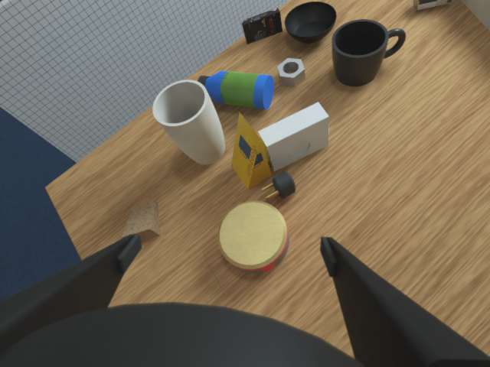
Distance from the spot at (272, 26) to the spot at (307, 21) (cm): 6.2
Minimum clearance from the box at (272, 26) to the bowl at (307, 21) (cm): 1.0
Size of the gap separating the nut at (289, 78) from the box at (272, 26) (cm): 8.7
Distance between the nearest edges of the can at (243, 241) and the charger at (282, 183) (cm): 0.8
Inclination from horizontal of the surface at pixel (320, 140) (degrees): 90
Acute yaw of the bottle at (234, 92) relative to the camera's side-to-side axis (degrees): 19
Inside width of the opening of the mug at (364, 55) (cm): 6.6
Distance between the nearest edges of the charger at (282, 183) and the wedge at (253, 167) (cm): 2.1
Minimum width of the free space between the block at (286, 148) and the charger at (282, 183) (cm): 2.3
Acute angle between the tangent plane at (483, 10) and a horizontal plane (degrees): 90
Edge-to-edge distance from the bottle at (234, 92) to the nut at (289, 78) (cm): 1.5
